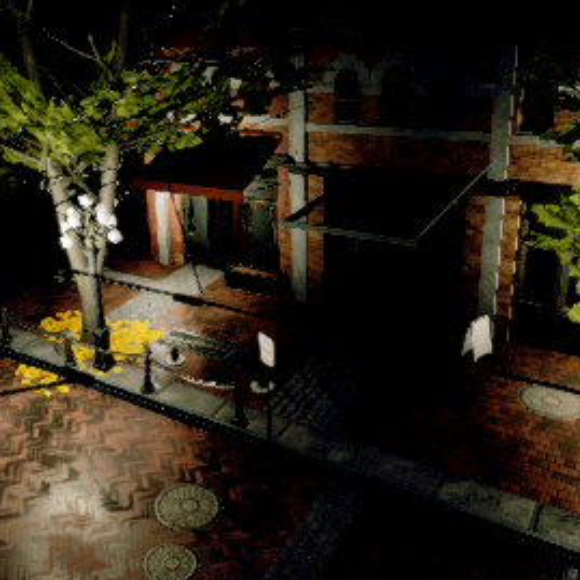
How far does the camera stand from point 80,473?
36.8 feet

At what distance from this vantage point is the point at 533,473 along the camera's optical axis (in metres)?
11.7

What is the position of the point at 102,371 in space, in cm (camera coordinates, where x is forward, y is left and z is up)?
(1374, 387, -167)

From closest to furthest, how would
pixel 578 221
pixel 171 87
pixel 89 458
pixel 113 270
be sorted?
pixel 578 221
pixel 89 458
pixel 171 87
pixel 113 270

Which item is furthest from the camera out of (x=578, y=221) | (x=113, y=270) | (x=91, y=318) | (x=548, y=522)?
(x=113, y=270)

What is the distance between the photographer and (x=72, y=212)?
12.6 meters

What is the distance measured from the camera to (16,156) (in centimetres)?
1316

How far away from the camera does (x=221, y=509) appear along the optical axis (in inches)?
420

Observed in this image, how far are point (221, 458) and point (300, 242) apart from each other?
6122 mm

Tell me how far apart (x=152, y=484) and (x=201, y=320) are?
17.8 feet

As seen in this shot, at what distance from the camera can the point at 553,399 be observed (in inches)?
529

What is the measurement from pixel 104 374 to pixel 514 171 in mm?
8697

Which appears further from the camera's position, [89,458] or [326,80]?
[326,80]

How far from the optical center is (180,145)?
43.1 ft

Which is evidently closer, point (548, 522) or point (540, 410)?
point (548, 522)

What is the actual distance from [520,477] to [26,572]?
24.0ft

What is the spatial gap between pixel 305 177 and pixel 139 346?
5.22 metres

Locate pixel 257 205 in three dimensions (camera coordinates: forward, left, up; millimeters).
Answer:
(17340, 933, 2118)

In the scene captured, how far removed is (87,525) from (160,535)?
1121 mm

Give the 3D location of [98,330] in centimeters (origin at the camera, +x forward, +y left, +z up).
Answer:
(1350, 391, -83)

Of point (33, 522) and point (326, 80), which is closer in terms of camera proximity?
point (33, 522)

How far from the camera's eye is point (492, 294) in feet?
48.5

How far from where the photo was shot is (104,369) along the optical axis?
44.9 feet
